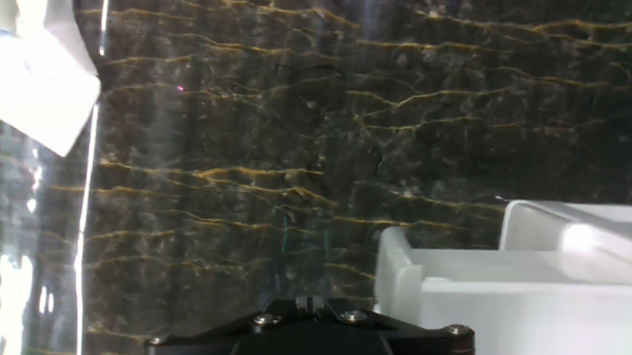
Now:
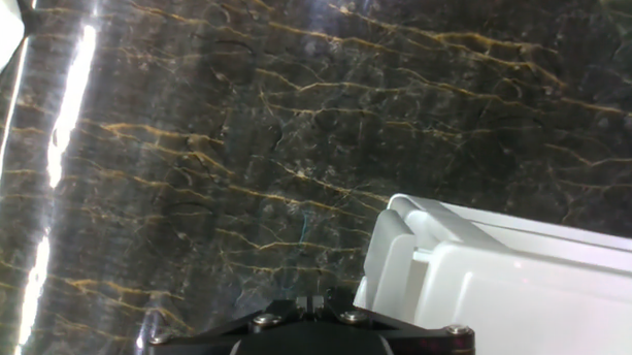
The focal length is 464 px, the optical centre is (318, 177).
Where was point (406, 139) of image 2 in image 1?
[516, 142]
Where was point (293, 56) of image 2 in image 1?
[385, 71]
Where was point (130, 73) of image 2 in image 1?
[217, 115]
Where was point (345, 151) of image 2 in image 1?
[452, 163]
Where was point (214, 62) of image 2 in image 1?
[303, 91]
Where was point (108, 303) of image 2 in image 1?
out of view
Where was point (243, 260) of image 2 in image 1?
[358, 292]
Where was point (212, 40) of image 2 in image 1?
[298, 68]
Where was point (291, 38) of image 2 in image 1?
[380, 53]
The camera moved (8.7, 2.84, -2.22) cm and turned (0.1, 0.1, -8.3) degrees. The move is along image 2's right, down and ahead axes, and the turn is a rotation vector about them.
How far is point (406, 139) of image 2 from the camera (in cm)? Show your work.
Match in image 1: (516, 142)
Lens distortion: small
Corrected for the turn = (516, 142) rotated by (-0.1, -0.1, 8.3) degrees = (518, 172)
Disparity in x = 518 − 406 = 112 px
Pixels from centre = 518 − 318 = 200 px
Depth = (focal length × move right − pixels from centre × move ahead) ÷ disparity = (464 × 8.7 − 200 × (-2.22)) ÷ 112 = (4036.8 − (-444)) ÷ 112 = 4480.8 ÷ 112 = 40.0 cm
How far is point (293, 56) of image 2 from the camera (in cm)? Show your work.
Match in image 1: (385, 71)
Lens distortion: small
Corrected for the turn = (385, 71) rotated by (-0.1, -0.1, 8.3) degrees = (399, 83)
Disparity in x = 399 − 293 = 106 px
Pixels from centre = 399 − 318 = 81 px
Depth = (focal length × move right − pixels from centre × move ahead) ÷ disparity = (464 × 8.7 − 81 × (-2.22)) ÷ 106 = (4036.8 − (-179.82)) ÷ 106 = 4216.62 ÷ 106 = 39.8 cm
